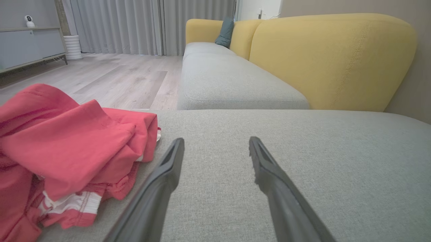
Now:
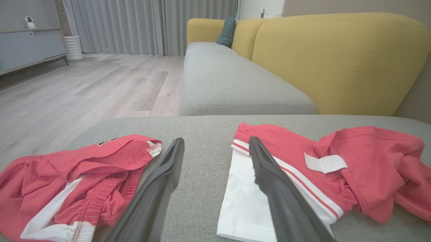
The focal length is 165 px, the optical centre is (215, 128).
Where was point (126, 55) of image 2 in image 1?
[125, 55]
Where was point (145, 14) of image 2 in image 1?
[144, 14]
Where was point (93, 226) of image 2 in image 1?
[101, 195]
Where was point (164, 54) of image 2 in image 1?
[163, 54]
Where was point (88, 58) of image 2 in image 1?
[87, 58]
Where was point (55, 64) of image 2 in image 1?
[54, 63]
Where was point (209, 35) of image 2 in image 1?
[208, 35]
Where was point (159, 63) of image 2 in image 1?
[158, 63]
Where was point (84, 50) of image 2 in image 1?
[82, 50]
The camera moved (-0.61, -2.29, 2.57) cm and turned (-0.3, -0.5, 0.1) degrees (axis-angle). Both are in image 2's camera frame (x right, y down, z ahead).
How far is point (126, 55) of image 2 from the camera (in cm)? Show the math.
Same point in image 1: (125, 55)
Lens distortion: small
With the camera's turn undone = (125, 55) rotated by (0.3, 0.5, -0.1) degrees = (127, 54)
Disparity in x = 127 - 126 = 1 px, too small to triangulate
Depth ≈ 312.5 cm
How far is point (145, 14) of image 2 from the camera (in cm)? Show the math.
Same point in image 1: (144, 14)
Lens distortion: small
With the camera's turn undone = (144, 14) rotated by (0.3, 0.5, -0.1) degrees = (145, 13)
Disparity in y = 13 - 14 = -1 px, too small to triangulate
Depth ≈ 298.6 cm
